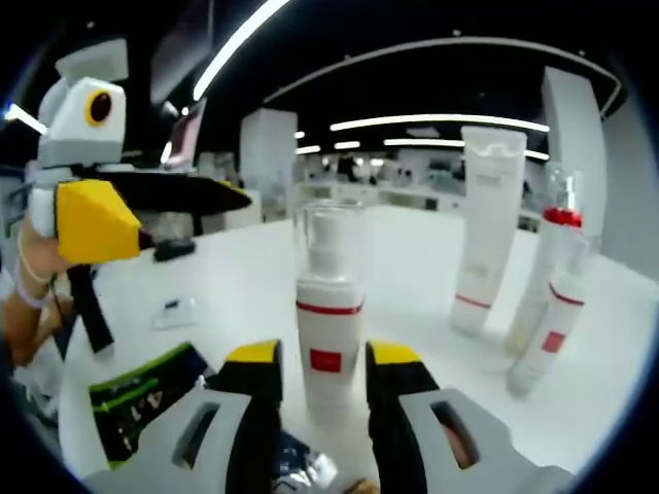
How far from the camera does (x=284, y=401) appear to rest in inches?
4.56

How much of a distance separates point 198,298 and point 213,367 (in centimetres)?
12.2

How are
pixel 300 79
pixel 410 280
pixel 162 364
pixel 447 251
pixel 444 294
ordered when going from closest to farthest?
pixel 162 364, pixel 444 294, pixel 410 280, pixel 447 251, pixel 300 79

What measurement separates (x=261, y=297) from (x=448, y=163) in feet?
17.306

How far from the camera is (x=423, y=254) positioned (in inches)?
15.18

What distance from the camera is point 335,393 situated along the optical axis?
0.096 meters

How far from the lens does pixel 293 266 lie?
0.340 meters

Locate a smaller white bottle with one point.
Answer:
[544, 345]

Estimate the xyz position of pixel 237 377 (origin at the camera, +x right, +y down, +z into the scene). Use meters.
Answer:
(-0.035, 0.052, 0.069)

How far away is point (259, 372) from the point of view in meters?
0.074

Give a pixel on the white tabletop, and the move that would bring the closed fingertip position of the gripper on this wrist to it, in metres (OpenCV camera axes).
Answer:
(412, 268), offset (0.126, -0.018, 0.201)

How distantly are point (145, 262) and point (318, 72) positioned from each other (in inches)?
139.83

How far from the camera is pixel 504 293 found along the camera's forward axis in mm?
229

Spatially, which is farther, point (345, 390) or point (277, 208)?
point (277, 208)

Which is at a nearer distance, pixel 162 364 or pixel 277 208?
pixel 162 364

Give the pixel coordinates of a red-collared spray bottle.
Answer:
(549, 268)

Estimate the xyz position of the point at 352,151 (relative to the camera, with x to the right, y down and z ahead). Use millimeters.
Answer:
(619, -2212, 4813)

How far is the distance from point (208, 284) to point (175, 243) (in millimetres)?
190

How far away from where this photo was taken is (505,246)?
13.5 cm

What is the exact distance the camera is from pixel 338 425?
99 millimetres
